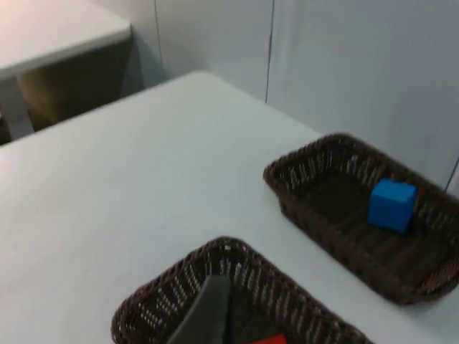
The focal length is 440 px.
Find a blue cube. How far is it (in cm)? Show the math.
Location: (392, 198)
Edges: (386, 227), (397, 182)
Size in pixels = √((397 − 386)² + (227 − 182)²) = 46 px
Physical size ≈ 6.8 cm
Depth = focal length × physical size / size in pixels = 440 × 6.8 / 46 = 65.0 cm
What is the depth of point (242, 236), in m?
0.66
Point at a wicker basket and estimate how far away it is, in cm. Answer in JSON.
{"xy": [323, 183], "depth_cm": 72.1}
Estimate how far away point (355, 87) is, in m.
0.75
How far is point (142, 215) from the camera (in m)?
0.69
